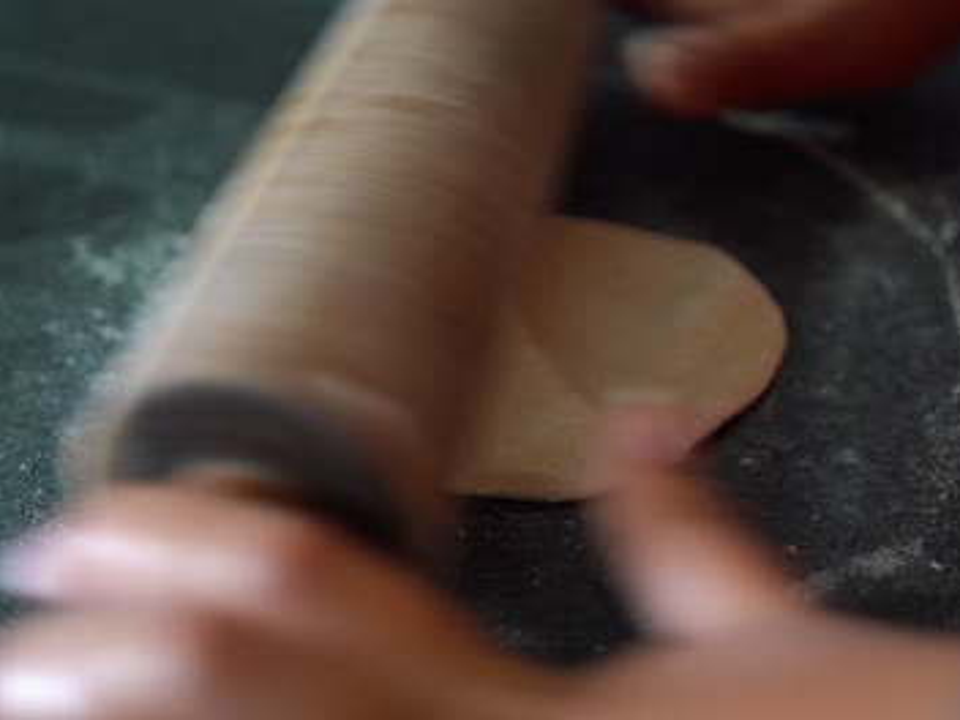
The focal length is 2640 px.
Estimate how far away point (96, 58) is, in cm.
75.2
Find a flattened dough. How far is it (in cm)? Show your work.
Location: (612, 350)
Opposite edges: (456, 465), (745, 271)
Size in pixels = sqrt((745 - 456)^2 + (465 - 271)^2) = 348 px
Real size: about 8.0 cm
Depth = focal length * real size / size in pixels = 2640 * 8.0 / 348 = 60.7 cm
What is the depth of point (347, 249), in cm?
47.1
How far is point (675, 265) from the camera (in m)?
0.635
